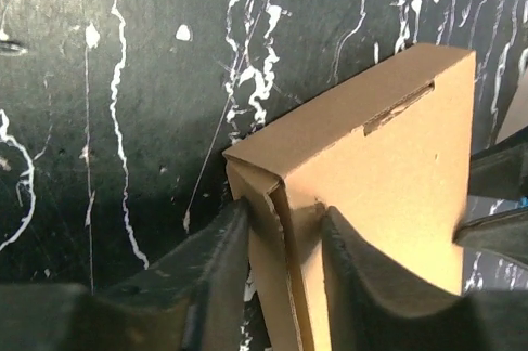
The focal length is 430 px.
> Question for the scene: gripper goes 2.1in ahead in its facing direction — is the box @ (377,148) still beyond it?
Nope
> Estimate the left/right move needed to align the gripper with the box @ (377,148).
Right 1.4in
